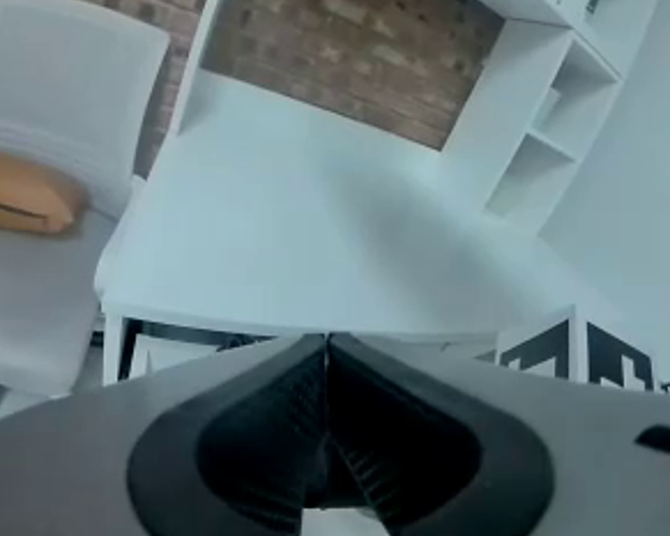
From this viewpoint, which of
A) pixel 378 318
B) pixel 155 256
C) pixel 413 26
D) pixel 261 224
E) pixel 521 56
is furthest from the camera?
pixel 413 26

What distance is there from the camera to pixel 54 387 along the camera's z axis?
19.19 inches

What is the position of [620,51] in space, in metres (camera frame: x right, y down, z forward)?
(0.770, -0.514, 0.649)

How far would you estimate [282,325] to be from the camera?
1.037 ft

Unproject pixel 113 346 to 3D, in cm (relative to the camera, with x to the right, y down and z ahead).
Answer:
(-20.6, 8.3, 30.7)

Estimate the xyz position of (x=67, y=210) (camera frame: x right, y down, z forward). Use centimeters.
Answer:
(-50.2, -8.2, 55.6)

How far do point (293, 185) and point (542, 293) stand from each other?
1.620 ft

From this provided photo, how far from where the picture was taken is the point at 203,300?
0.969 ft

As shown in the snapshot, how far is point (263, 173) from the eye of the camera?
527 mm

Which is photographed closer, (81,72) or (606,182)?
(81,72)

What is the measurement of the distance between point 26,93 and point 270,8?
579mm

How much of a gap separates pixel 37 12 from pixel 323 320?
83.5cm

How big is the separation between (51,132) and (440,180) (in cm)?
96.6

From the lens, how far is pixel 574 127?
798mm

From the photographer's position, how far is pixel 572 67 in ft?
2.473

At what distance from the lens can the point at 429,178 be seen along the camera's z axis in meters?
0.915

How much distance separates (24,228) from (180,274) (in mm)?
514

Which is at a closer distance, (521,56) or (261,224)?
(261,224)

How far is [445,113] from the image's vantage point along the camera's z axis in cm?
94.1

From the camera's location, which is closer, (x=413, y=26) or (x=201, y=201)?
(x=201, y=201)

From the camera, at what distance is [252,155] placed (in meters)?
0.559

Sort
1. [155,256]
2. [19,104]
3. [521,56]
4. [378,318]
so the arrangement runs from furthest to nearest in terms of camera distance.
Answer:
1. [521,56]
2. [19,104]
3. [378,318]
4. [155,256]

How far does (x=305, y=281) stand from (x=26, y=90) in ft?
2.391
